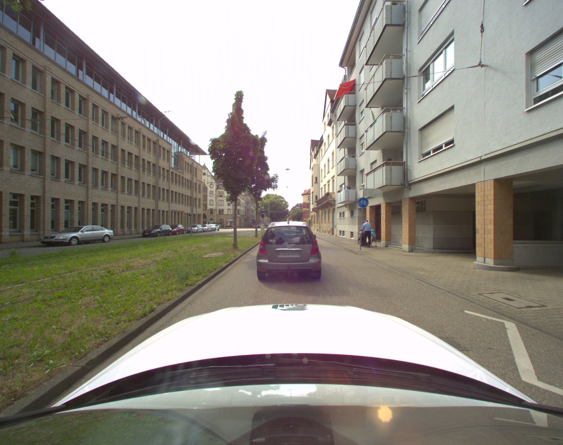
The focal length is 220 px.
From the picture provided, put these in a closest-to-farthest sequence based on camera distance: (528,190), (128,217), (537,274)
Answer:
(537,274) < (528,190) < (128,217)

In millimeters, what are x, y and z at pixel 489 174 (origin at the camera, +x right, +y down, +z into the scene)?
(6512, -1473, 6586)

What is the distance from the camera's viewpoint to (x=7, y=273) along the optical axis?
6168 mm

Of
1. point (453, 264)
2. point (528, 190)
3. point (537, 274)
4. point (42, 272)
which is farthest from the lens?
point (528, 190)

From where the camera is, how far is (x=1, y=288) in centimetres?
494

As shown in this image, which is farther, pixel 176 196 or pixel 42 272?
pixel 176 196

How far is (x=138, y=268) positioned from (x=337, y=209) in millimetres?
22176

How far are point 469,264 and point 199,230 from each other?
123 ft

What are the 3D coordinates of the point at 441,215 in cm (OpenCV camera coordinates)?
(834, -34, 1100)

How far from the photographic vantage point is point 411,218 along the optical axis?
11.0 metres

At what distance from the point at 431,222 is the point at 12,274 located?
16.1 m

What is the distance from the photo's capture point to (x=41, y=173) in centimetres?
1808

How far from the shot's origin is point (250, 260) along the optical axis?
890 centimetres

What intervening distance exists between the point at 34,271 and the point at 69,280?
6.26 ft

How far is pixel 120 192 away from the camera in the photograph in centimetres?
2600

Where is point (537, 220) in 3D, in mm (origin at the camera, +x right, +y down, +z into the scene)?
(13635, -123, 11100)

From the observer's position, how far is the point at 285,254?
5554mm

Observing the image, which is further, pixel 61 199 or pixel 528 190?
pixel 61 199

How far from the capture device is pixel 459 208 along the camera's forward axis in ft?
36.0

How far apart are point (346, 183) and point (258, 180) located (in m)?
9.13

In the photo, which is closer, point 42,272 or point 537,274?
point 537,274

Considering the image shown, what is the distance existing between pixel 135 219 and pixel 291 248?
101 feet

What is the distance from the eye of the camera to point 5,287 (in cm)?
503
